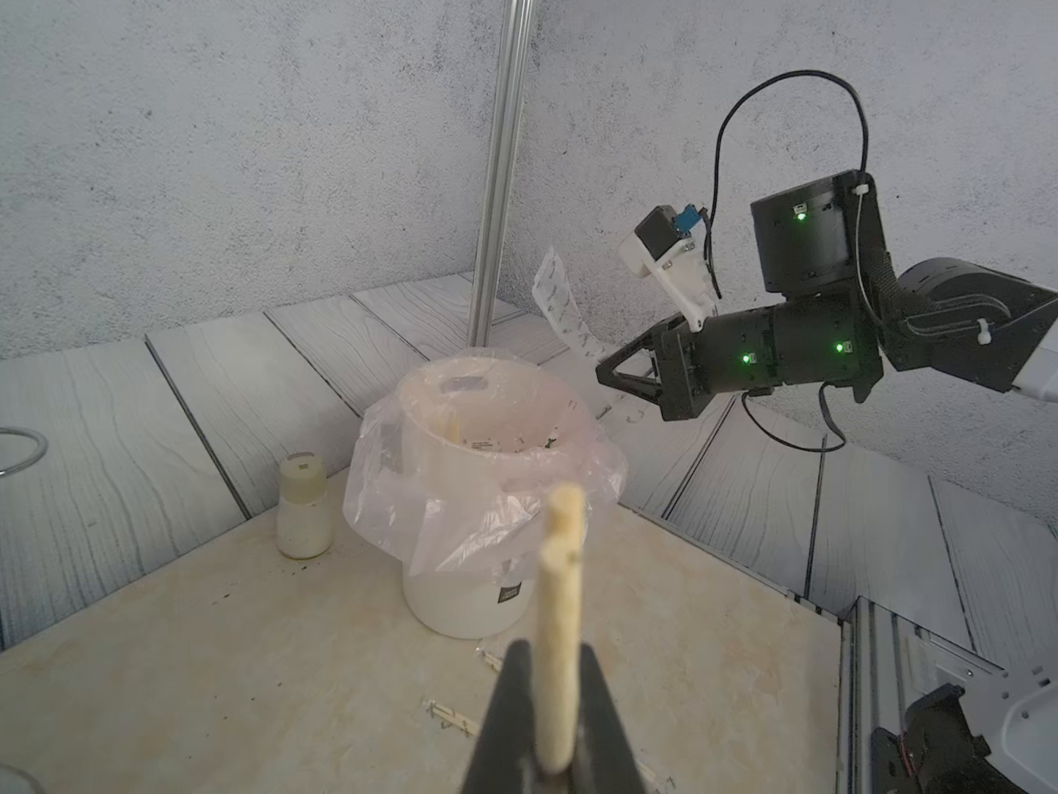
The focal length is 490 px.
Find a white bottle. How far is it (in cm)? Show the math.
Pixel: (307, 511)
Opposite edges: (305, 452), (305, 558)
Apparent size = 558 - 452 = 106 px
Real size ~ 12.1 cm
Distance = focal length * real size / apparent size = 490 * 12.1 / 106 = 55.9 cm
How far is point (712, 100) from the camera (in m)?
0.640
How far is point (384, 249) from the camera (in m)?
0.692
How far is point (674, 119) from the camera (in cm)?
67.0
